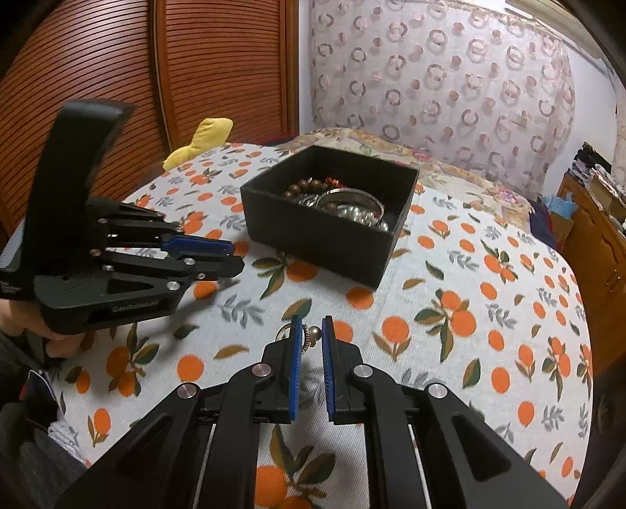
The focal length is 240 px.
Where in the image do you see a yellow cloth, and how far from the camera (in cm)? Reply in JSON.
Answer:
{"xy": [204, 137], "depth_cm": 53.0}

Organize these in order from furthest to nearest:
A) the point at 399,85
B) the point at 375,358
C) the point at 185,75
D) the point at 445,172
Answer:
the point at 399,85 → the point at 445,172 → the point at 185,75 → the point at 375,358

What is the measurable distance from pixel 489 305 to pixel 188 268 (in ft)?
0.784

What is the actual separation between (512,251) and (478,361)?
0.571 ft

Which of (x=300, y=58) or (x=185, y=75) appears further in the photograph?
(x=300, y=58)

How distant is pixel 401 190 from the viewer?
0.238 metres

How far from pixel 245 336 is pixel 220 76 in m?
1.050

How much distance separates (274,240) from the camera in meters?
0.209

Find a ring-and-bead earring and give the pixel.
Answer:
(308, 334)

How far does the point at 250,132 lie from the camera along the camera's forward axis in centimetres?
103.1

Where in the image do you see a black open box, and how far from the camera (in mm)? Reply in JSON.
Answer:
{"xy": [313, 239], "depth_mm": 183}

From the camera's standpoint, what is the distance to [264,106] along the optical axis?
1018mm

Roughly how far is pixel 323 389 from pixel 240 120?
1.147 meters

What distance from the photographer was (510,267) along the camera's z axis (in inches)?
7.96

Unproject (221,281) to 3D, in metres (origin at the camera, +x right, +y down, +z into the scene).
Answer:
(-0.076, 0.014, 0.192)

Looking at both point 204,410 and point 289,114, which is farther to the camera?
point 289,114

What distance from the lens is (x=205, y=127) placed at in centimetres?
51.8

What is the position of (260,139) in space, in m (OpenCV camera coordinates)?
(-0.265, -0.648, 1.109)

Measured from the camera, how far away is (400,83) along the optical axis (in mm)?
1434

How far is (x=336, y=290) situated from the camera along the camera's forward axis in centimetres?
18.6

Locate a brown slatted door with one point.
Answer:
[117, 78]
